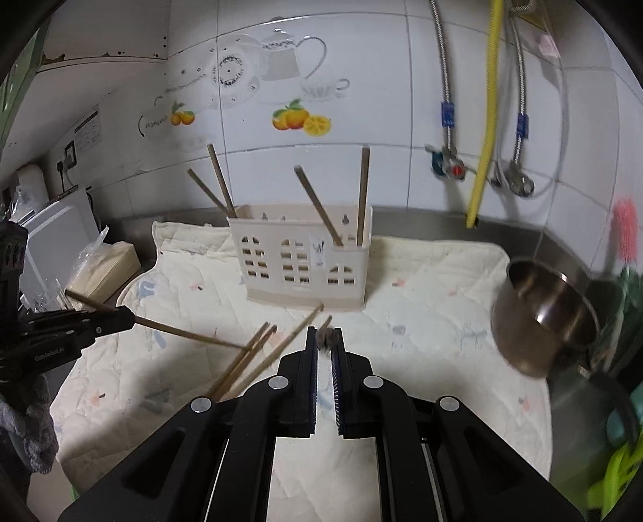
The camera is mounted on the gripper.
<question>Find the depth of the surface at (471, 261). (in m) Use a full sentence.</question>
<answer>From the viewpoint of this photo, the surface at (471, 261) is 0.394 m away.</answer>
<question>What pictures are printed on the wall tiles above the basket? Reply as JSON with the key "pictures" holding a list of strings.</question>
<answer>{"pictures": ["teapot", "cup", "orange fruit with green leaves"]}</answer>
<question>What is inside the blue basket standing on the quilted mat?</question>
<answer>The basket is white, and it holds brown sticks.</answer>
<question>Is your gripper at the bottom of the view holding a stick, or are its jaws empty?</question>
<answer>It's holding a stick.</answer>
